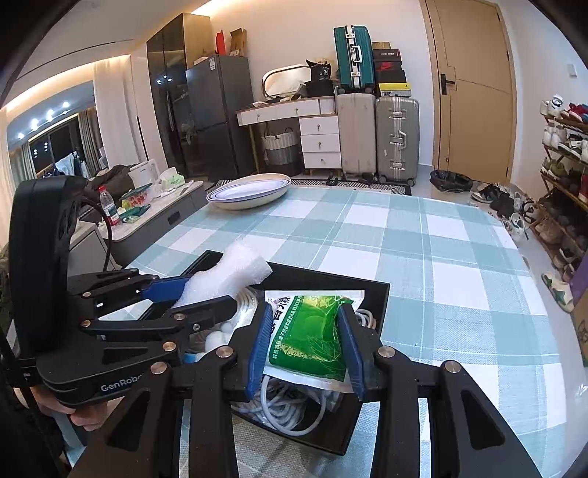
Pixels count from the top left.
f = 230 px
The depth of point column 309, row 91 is 1.554m.
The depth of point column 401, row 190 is 1.601m.
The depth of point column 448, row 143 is 1.686m.
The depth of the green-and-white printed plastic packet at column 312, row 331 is 0.118m.
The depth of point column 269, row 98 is 1.933m.
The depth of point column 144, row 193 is 0.969m.
